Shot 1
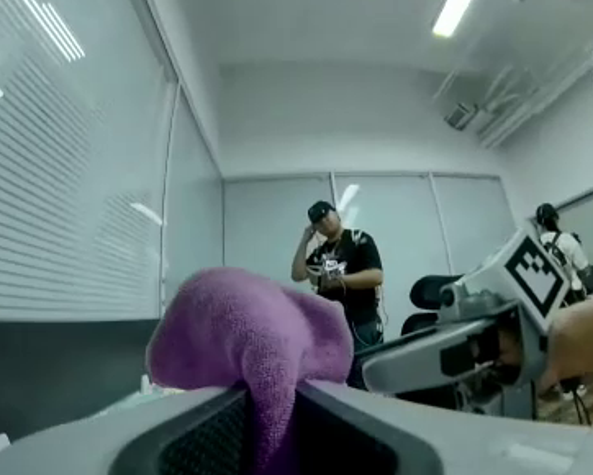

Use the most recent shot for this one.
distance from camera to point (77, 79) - 50.1 cm
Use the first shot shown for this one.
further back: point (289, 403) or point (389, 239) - point (389, 239)
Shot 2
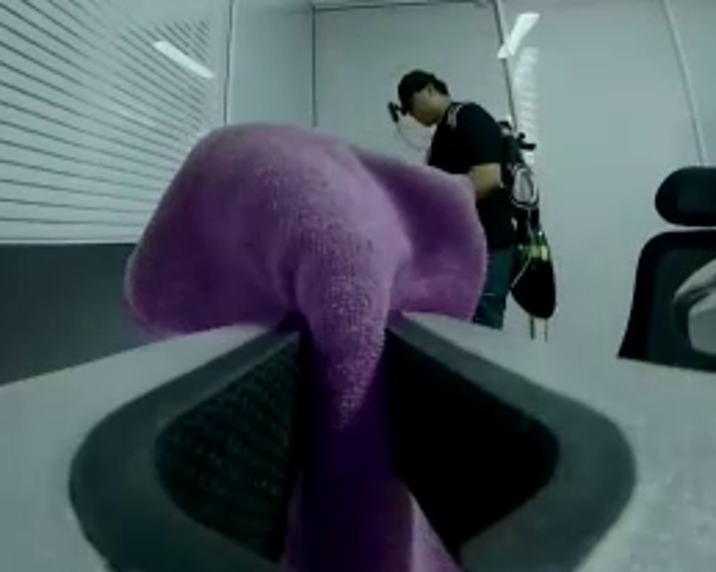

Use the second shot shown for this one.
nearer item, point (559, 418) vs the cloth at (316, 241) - point (559, 418)
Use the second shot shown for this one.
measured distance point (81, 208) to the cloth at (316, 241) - 55.9 cm
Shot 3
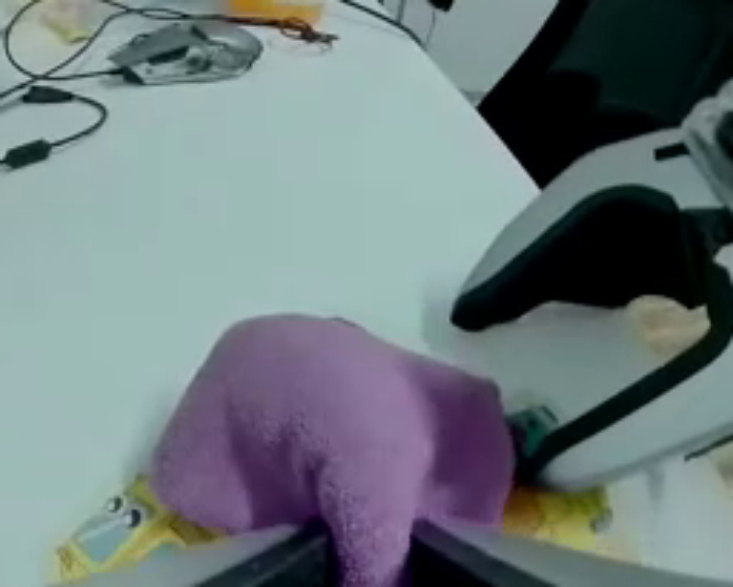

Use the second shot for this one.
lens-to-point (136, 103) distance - 62.1 cm
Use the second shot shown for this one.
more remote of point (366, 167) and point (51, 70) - point (51, 70)
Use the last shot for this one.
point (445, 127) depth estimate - 31.0 cm
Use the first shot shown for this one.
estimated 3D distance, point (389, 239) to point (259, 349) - 269.0 cm
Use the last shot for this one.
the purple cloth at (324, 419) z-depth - 10.5 cm
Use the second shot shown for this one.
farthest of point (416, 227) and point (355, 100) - point (355, 100)
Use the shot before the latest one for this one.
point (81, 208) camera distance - 52.1 cm
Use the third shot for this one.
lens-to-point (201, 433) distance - 11.3 cm
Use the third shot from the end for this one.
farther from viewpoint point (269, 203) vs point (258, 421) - point (269, 203)
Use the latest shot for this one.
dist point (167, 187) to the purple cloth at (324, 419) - 17.7 cm
